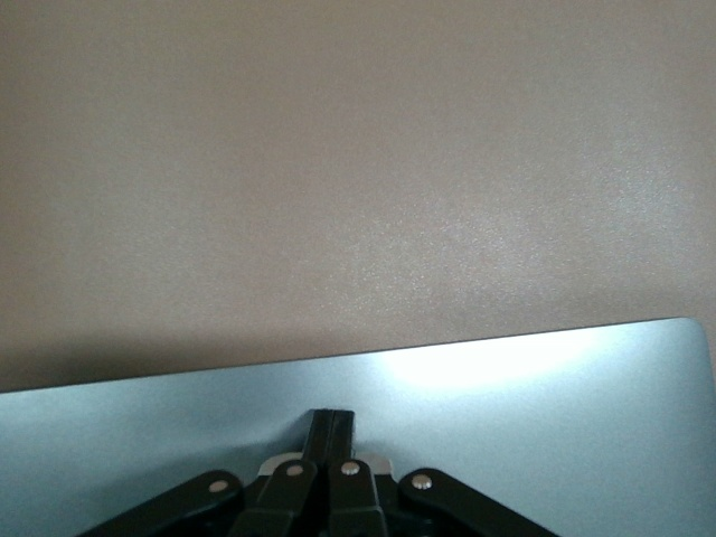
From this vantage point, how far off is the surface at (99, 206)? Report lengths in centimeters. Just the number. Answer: 17.1
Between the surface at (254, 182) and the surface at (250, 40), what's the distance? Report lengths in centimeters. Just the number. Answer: 6.3
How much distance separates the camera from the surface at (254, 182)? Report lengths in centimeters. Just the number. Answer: 17.9
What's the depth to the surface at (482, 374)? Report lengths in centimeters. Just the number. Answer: 17.6
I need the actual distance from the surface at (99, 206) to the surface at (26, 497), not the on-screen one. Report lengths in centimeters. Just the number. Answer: 10.8
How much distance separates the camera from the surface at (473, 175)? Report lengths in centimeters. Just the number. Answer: 19.0
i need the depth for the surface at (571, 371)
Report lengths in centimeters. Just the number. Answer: 18.1
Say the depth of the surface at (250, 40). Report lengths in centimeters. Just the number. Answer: 18.5
